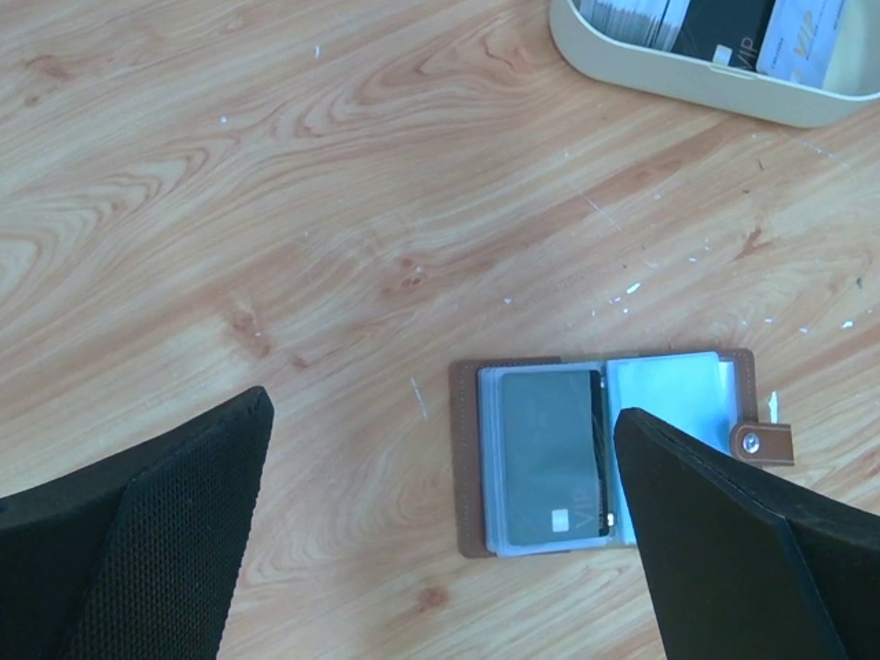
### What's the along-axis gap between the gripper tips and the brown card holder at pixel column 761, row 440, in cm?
7.0 centimeters

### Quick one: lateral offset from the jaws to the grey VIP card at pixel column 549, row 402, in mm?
52 millimeters to the right

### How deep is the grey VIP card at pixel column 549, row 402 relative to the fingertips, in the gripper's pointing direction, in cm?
8.8 centimeters

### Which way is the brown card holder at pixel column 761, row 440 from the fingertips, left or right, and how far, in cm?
15.6 centimeters to the right

